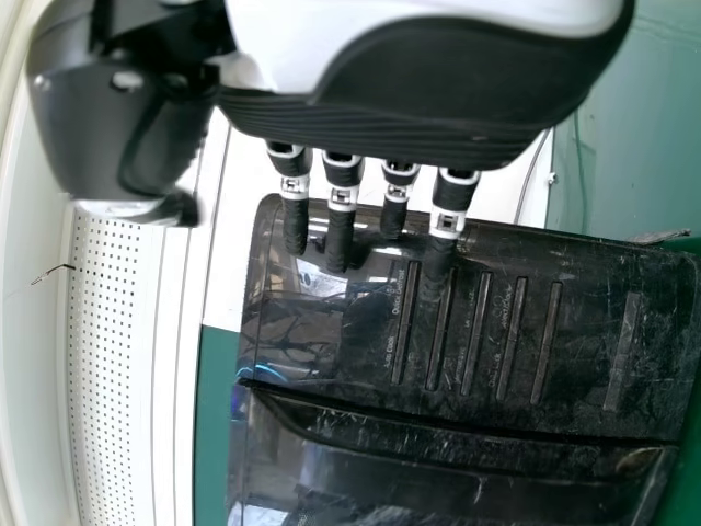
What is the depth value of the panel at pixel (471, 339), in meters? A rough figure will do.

0.16 m

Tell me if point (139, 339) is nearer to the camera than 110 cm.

yes

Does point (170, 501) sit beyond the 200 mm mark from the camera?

yes

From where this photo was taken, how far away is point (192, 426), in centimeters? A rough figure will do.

49 cm

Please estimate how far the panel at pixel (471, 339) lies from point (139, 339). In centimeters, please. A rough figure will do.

51 cm

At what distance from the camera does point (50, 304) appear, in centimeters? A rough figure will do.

48 cm

